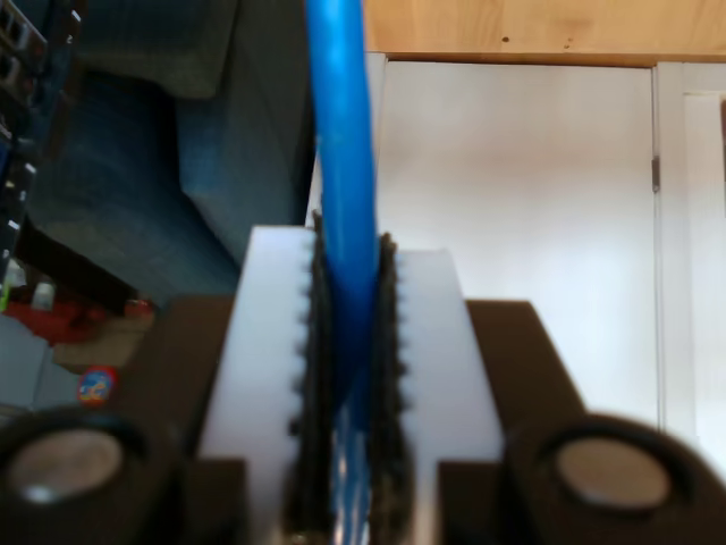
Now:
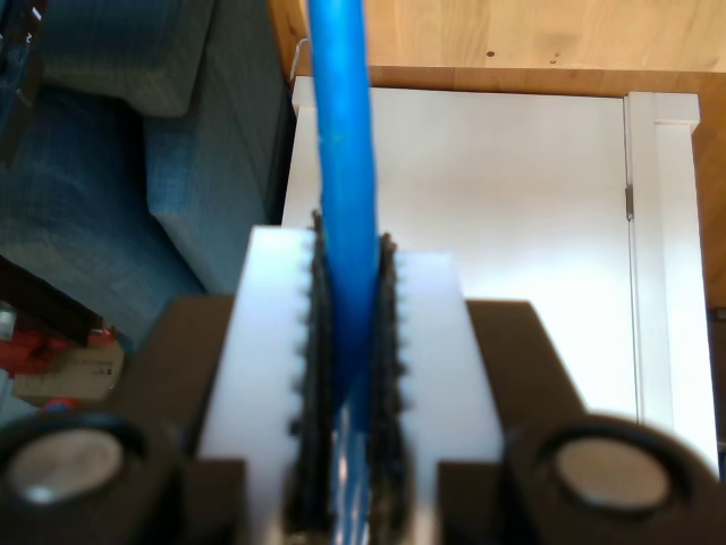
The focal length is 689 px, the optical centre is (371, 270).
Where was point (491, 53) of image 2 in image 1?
[506, 39]
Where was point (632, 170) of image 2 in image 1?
[659, 142]
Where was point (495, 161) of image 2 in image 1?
[520, 135]
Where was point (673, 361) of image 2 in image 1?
[696, 334]
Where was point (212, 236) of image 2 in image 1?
[242, 213]
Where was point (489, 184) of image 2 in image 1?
[514, 158]
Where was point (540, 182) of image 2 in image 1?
[566, 155]
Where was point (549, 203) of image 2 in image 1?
[575, 177]
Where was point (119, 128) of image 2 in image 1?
[152, 111]
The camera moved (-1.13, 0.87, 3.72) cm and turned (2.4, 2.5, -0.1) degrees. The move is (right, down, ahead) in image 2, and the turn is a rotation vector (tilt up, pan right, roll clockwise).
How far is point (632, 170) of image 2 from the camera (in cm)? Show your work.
In image 1: (659, 142)
Lens distortion: small
Without the rotation = (659, 142) rotated by (-2.4, -2.5, 0.1) degrees = (623, 174)
Parallax in x = 623 - 632 = -9 px, too small to triangulate
Depth by eye: about 177.3 cm
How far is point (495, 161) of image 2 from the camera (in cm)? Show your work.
In image 1: (520, 135)
Lens distortion: small
Without the rotation = (520, 135) rotated by (-2.4, -2.5, 0.1) degrees = (488, 166)
Parallax in x = 488 - 495 = -7 px, too small to triangulate
Depth by eye: about 180.2 cm
